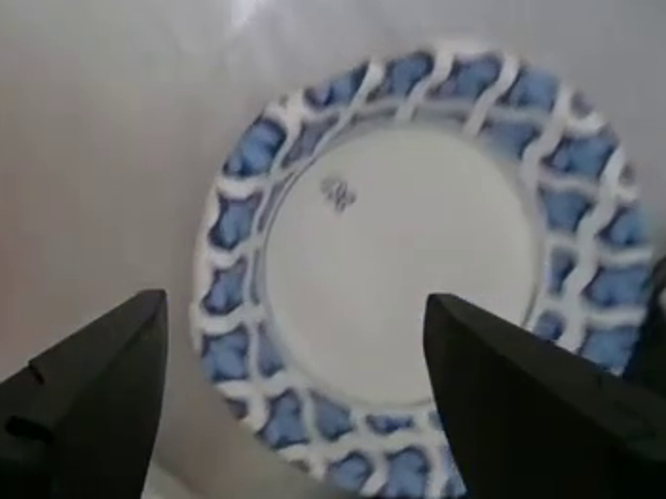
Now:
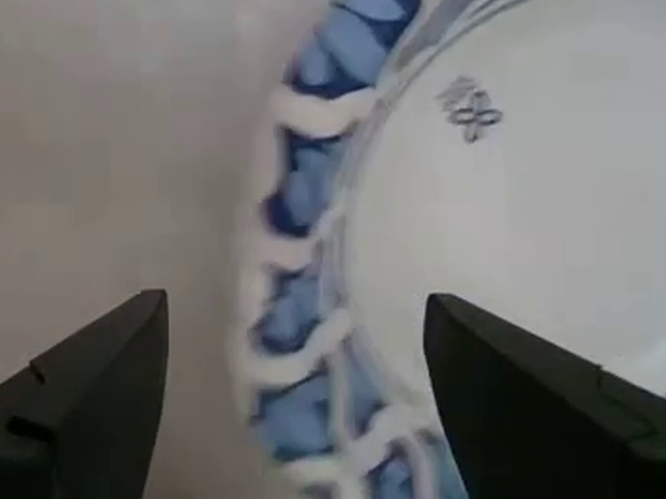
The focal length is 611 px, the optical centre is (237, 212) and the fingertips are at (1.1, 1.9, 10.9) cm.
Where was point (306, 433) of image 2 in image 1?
[231, 365]
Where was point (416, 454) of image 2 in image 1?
[303, 397]
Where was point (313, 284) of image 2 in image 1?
[238, 282]
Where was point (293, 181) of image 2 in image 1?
[223, 219]
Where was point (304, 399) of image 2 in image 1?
[230, 344]
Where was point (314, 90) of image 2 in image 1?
[234, 173]
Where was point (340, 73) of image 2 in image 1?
[245, 166]
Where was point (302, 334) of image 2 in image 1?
[229, 307]
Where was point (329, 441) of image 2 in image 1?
[245, 371]
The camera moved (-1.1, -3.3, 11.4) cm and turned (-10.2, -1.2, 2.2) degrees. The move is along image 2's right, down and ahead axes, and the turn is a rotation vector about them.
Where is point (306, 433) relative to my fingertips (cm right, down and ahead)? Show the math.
In image 1: (231, 365)
Lens distortion: small
Without the rotation = (231, 365) rotated by (10.2, 1.2, -2.2) degrees = (247, 253)
Shift in y = 253 − 433 = -180 px
Pixels from centre = 253 − 212 = 41 px
Depth = (focal length × move down − pixels from centre × move ahead) / shift = (611 × (-3.3) − 41 × 11.4) / (-180) = (-2016.3 − 467.4) / (-180) = -2483.7 / (-180) = 13.8 cm
Right of the camera = (x − centre x) × depth / focal length = (306 − 237) × 13.8 / 611 = 1.6 cm
Down from the camera = (y − centre y) × depth / focal length = (433 − 212) × 13.8 / 611 = 5.0 cm
Offset = (right, down, depth) − fingertips = (1.6, 5.0, 13.8) − (1.1, 1.9, 10.9) = (0.5, 3.1, 2.9) cm
If I closed now, would that point be between the fingertips? no
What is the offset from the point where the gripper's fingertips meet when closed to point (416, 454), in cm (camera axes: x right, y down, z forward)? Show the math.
In image 1: (303, 397)
Lens distortion: small
Without the rotation = (303, 397) rotated by (10.2, 1.2, -2.2) degrees = (318, 281)
Shift in y = 281 − 454 = -173 px
Pixels from centre = 281 − 212 = 69 px
Depth = (focal length × move down − pixels from centre × move ahead) / shift = (611 × (-3.3) − 69 × 11.4) / (-173) = (-2016.3 − 786.6) / (-173) = -2802.9 / (-173) = 16.2 cm
Right of the camera = (x − centre x) × depth / focal length = (416 − 237) × 16.2 / 611 = 4.7 cm
Down from the camera = (y − centre y) × depth / focal length = (454 − 212) × 16.2 / 611 = 6.4 cm
Offset = (right, down, depth) − fingertips = (4.7, 6.4, 16.2) − (1.1, 1.9, 10.9) = (3.6, 4.5, 5.3) cm
If I closed now, would that point be between the fingertips? no
